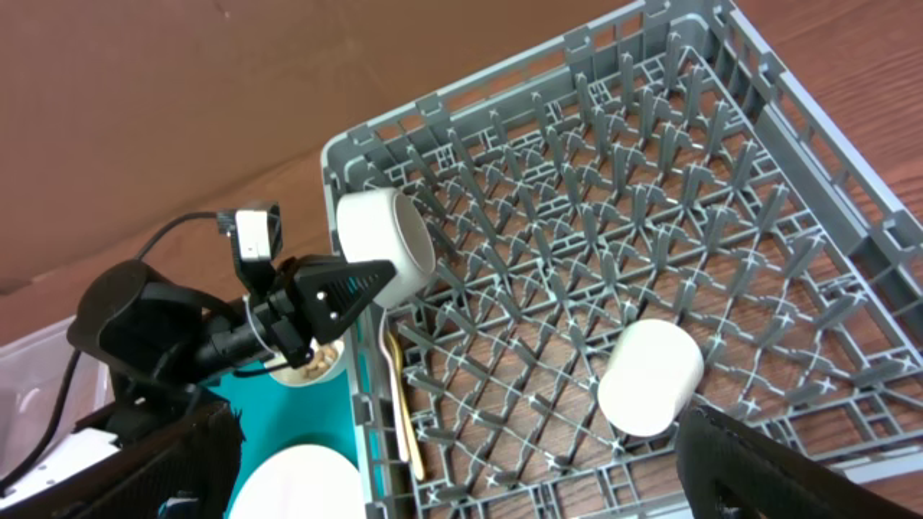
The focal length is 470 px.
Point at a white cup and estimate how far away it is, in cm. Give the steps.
Pixel: (655, 368)
Edges: (610, 358), (688, 397)
Apparent size = √((688 − 610)² + (397 − 358)²) = 87 px
Actual size ≈ 6.4 cm
Depth = focal length × actual size / apparent size = 470 × 6.4 / 87 = 34.6 cm
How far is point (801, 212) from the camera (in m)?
0.456
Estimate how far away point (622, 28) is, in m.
0.560
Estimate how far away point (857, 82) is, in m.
0.503
